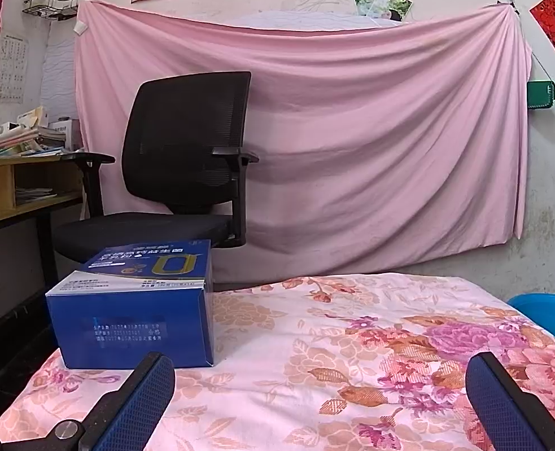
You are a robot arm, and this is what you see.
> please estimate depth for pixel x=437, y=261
approx. 138.4 centimeters
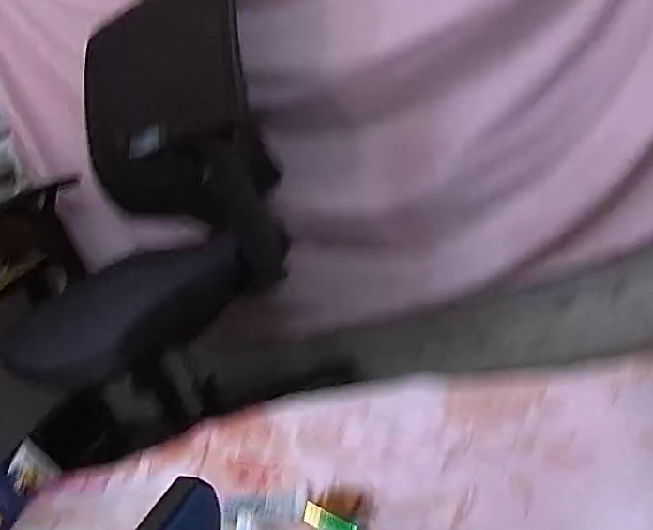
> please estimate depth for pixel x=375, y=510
approx. 28.5 centimeters
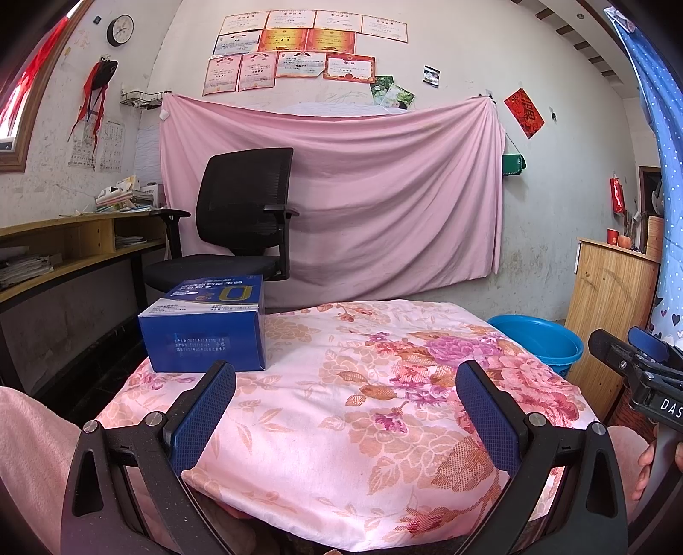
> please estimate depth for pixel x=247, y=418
approx. 18.8 centimeters
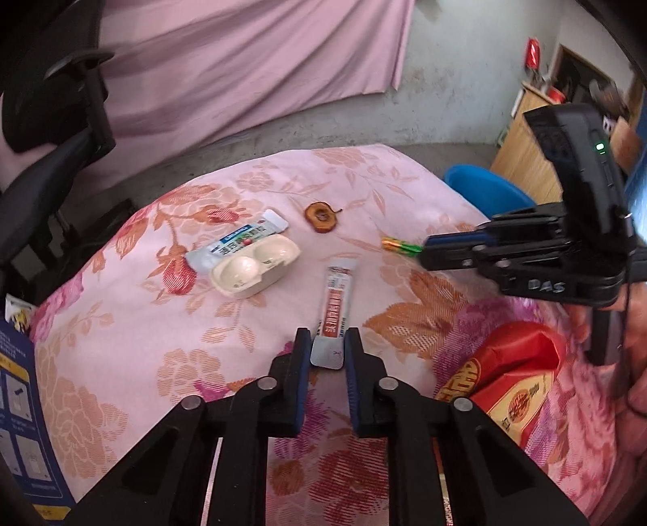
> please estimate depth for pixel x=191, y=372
approx. 10.0 centimeters
